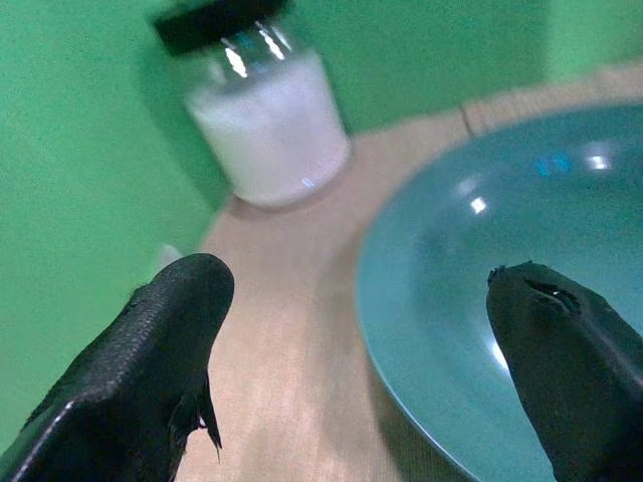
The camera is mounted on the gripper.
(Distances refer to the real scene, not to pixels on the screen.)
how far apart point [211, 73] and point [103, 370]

25 cm

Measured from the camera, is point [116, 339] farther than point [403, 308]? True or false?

false

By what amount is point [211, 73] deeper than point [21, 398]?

7 cm

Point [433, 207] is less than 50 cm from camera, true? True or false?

true

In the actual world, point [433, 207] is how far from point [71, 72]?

23 cm

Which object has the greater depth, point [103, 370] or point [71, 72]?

point [71, 72]

